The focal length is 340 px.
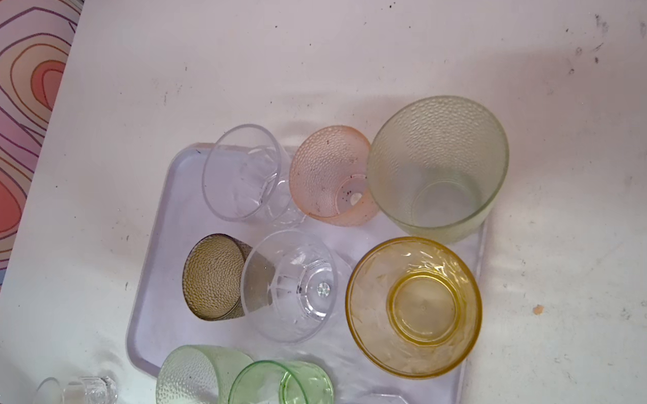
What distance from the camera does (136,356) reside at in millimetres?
400

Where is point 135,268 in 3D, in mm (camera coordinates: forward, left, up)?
(443, 260, -86)

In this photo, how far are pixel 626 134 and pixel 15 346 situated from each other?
2.674 ft

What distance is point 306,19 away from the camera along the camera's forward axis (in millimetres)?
438

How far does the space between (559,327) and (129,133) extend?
22.54 inches

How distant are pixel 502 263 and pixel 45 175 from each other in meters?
0.72

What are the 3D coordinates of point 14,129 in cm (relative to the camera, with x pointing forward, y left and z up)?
(61.5, 59.1, 12.9)

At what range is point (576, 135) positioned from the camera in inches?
11.71

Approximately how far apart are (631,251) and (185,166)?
45.2cm

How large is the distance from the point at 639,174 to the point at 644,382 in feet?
0.45

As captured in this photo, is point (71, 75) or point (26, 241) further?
point (71, 75)

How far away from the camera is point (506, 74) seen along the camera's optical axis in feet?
1.09

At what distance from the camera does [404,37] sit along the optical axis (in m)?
0.38

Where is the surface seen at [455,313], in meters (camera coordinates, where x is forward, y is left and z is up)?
(0.284, -0.106, -0.087)

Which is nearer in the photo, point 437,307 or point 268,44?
point 437,307

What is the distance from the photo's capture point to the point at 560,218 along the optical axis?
0.28 m

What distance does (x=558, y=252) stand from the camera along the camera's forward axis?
278mm

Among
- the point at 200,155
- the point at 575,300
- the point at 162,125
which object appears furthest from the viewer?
the point at 162,125

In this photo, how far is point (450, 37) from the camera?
1.183 feet

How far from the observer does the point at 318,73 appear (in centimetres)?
40.9

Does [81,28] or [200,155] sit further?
[81,28]

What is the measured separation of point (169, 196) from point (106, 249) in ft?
0.44

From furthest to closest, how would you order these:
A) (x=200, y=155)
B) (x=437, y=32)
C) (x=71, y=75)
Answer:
(x=71, y=75) > (x=200, y=155) > (x=437, y=32)
